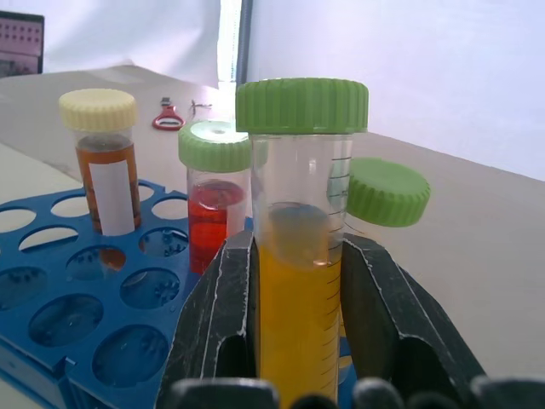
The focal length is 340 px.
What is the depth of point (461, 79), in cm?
69.8
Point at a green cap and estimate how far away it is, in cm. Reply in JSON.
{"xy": [284, 106], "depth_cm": 7.2}
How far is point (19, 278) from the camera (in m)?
0.163
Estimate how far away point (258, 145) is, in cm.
8.2
